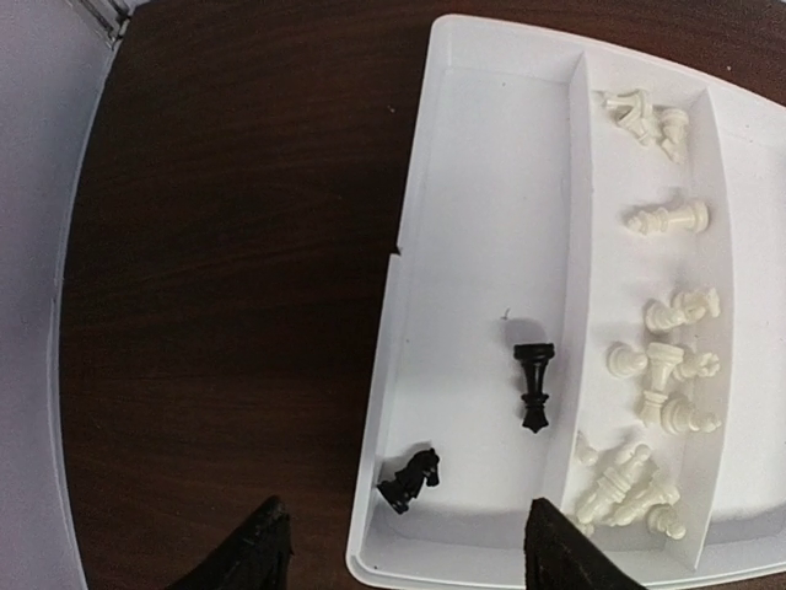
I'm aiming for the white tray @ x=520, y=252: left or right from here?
right

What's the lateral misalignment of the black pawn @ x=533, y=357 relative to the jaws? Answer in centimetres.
right 5.5

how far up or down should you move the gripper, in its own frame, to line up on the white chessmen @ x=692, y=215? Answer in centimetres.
up 5.6

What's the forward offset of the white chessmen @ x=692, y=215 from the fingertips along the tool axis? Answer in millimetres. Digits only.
124

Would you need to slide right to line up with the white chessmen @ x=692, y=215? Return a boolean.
true

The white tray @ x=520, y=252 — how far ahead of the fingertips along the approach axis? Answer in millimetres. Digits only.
127

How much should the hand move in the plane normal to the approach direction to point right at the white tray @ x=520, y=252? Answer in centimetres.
right 5.5; up 3.0

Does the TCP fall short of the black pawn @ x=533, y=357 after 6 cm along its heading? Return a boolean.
true

